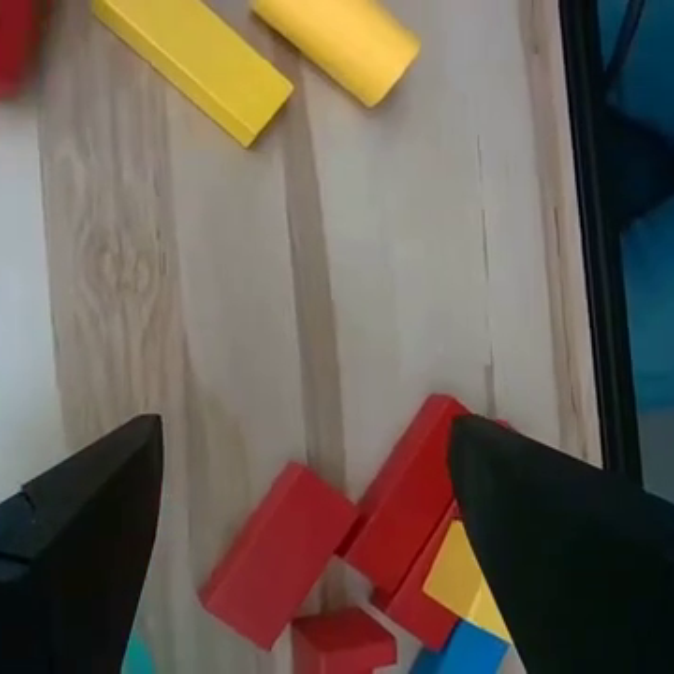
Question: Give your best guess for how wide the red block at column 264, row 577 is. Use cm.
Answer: 3.2

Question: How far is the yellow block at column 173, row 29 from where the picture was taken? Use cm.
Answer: 20.9

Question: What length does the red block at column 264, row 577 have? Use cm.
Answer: 5.9

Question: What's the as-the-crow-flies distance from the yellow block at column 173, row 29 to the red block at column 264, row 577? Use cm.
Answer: 19.3

